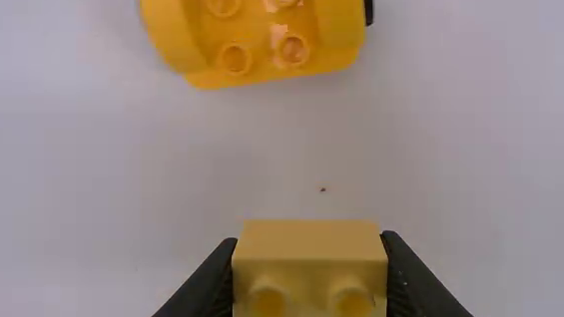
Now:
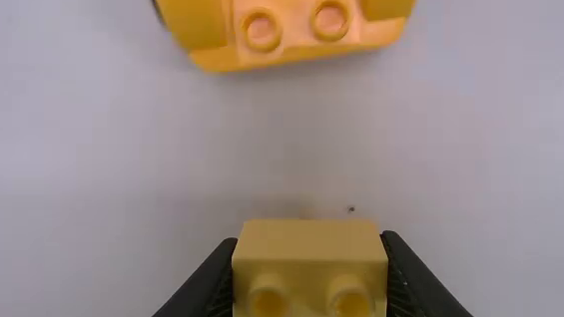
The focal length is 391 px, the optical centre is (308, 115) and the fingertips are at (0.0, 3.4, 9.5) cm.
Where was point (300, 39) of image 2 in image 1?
[271, 64]
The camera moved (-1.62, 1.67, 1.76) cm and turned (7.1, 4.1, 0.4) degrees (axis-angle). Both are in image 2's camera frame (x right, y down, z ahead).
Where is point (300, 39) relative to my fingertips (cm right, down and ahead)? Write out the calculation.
In image 1: (271, 64)
Lens distortion: small
With the camera's turn undone = (271, 64) rotated by (-7.1, -4.1, -0.4) degrees = (243, 113)
Shift in y = 113 - 39 = 74 px
Pixels from centre = 113 - 115 = -2 px
Depth = (focal length * move down - pixels from centre * move ahead) / shift = (391 * 1.67 - (-2) * 1.76) / 74 = (652.97 - (-3.52)) / 74 = 656.49 / 74 = 8.9 cm
Right of the camera = (x - centre x) * depth / focal length = (300 - 308) * 8.9 / 391 = -0.2 cm
Down from the camera = (y - centre y) * depth / focal length = (39 - 115) * 8.9 / 391 = -1.7 cm
From the fingertips = (right, down, depth) - fingertips = (-0.2, -1.7, 8.9) - (0.0, 3.4, 9.5) = (-0.2, -5.1, -0.6) cm
Between the fingers? no
